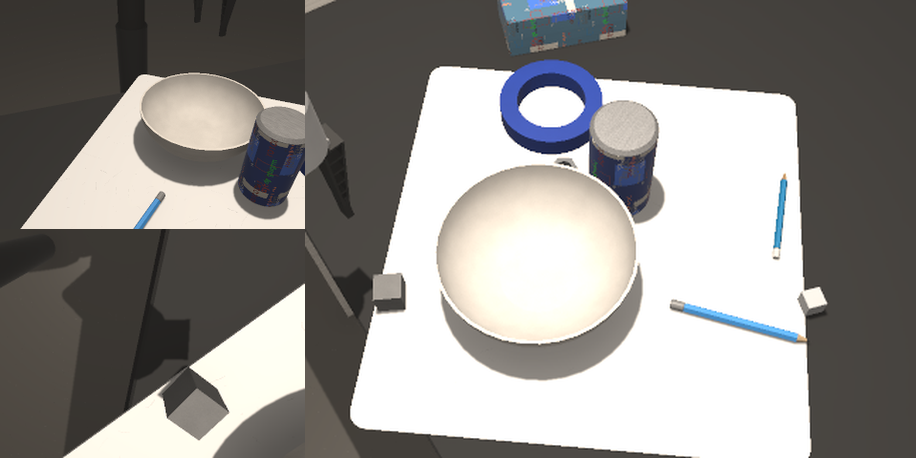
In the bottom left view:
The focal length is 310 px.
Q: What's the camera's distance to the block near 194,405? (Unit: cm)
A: 18.8 cm
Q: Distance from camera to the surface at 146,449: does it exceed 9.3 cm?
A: yep
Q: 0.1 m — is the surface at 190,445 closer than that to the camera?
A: nope
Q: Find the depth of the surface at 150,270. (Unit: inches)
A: 39.9 in
